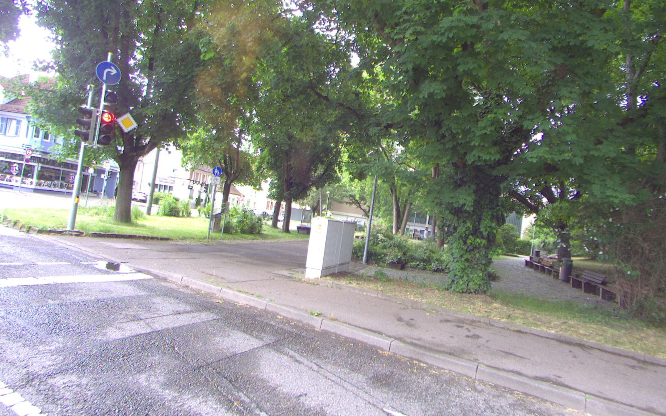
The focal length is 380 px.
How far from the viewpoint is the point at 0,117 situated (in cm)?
3817

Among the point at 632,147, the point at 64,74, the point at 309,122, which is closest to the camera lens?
the point at 632,147

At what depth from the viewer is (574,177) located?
651 cm

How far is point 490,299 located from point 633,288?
118 inches

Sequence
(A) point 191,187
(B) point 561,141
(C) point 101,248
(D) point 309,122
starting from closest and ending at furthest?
(B) point 561,141 → (C) point 101,248 → (D) point 309,122 → (A) point 191,187

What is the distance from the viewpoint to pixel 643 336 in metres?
6.48

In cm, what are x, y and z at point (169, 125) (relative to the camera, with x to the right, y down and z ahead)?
(-631, -309, 1497)

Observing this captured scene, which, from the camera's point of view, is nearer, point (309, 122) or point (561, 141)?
point (561, 141)

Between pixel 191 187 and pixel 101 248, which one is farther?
pixel 191 187

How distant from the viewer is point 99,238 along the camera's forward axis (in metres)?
11.2

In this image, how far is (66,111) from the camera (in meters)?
14.2

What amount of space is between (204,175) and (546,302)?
202 feet

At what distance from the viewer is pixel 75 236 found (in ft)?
35.1

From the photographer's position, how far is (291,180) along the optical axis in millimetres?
27441

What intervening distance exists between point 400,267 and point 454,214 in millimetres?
5744

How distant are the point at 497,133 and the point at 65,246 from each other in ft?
31.0

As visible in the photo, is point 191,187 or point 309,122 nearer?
point 309,122

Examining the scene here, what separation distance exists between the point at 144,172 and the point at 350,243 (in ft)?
191

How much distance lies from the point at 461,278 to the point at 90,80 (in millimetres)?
13231

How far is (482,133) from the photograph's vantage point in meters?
5.93

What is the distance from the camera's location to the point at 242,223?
2129cm

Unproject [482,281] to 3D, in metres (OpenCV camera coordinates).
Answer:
(3.30, 1.56, 8.25)

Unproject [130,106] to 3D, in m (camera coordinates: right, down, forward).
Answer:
(-7.39, -3.55, 14.16)
